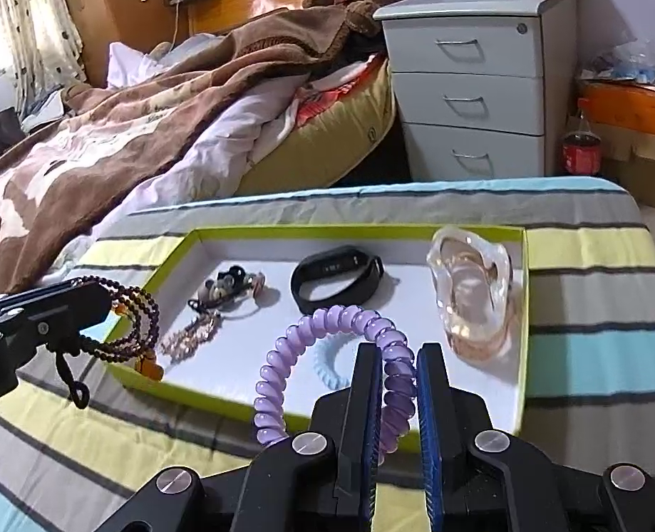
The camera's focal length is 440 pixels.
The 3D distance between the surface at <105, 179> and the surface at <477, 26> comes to 83.0cm.
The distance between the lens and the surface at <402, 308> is 28.8cm.
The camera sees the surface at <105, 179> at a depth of 78.5cm.
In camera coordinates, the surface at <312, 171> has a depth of 97.0cm.
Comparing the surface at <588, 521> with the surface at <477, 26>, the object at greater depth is the surface at <477, 26>.
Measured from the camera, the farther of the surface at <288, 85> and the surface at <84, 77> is the surface at <84, 77>.
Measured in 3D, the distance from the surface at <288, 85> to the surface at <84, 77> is 213.4cm.
